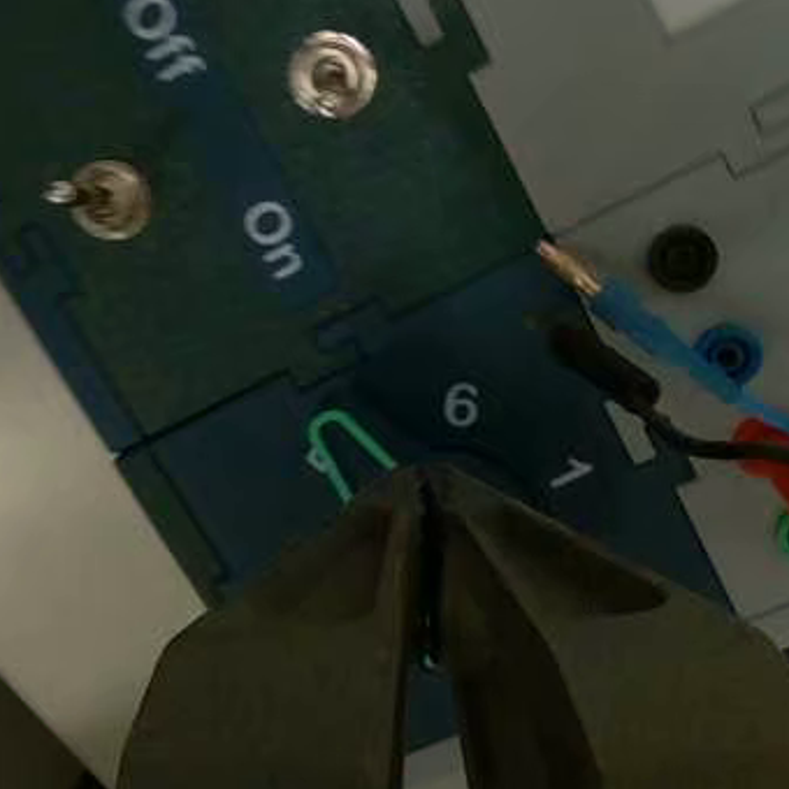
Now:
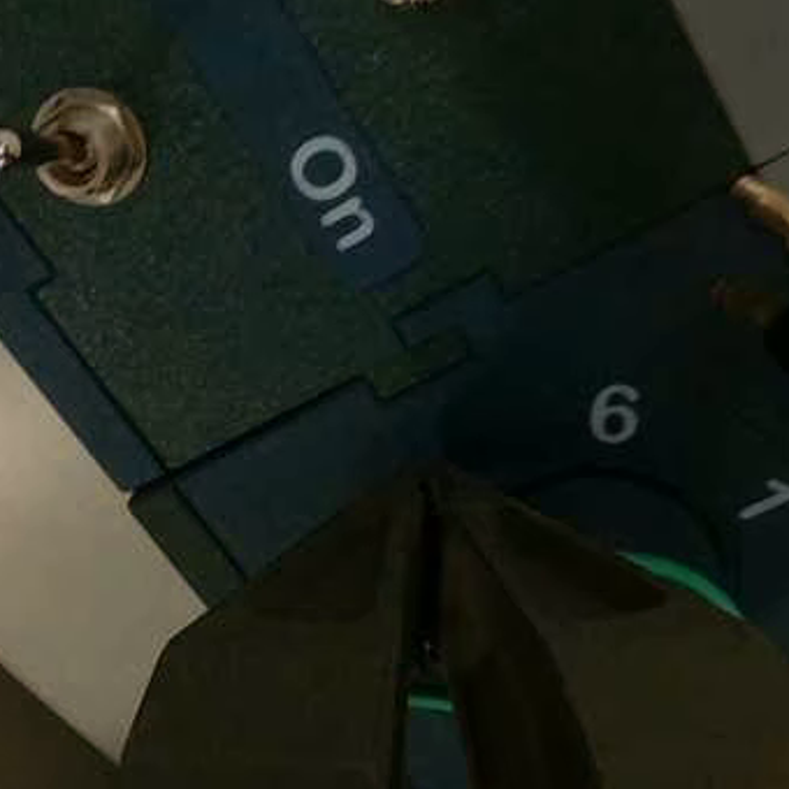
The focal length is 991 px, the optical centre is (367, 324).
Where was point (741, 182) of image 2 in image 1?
[539, 244]
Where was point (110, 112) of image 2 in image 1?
[128, 178]
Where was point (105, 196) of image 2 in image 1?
[120, 233]
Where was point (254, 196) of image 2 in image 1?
[220, 239]
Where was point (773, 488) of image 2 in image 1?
[572, 464]
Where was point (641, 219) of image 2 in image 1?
[478, 268]
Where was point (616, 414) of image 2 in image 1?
[462, 405]
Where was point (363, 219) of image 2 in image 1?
[293, 259]
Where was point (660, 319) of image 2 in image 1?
[491, 337]
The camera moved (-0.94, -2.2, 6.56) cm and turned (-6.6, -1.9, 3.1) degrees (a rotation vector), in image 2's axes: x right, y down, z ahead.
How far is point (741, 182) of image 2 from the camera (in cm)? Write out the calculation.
In image 1: (539, 244)
Lens distortion: small
Without the rotation = (539, 244) rotated by (6.6, 1.9, -3.1) degrees = (568, 116)
Shift in x = 568 - 741 = -173 px
Pixels from centre = 568 - 367 = 201 px
Depth = (focal length * move right - pixels from centre * move ahead) / shift = (991 * (-0.94) - 201 * 6.56) / (-173) = (-931.54 - 1318.56) / (-173) = -2250.1 / (-173) = 13.0 cm
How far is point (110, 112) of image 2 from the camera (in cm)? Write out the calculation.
In image 1: (128, 178)
Lens distortion: small
Without the rotation = (128, 178) rotated by (6.6, 1.9, -3.1) degrees = (147, 73)
Shift in y = 73 - 112 = -39 px
Pixels from centre = 73 - 324 = -251 px
Depth = (focal length * move down - pixels from centre * move ahead) / shift = (991 * (-2.2) - (-251) * 6.56) / (-39) = (-2180.2 - (-1646.56)) / (-39) = -533.64 / (-39) = 13.7 cm
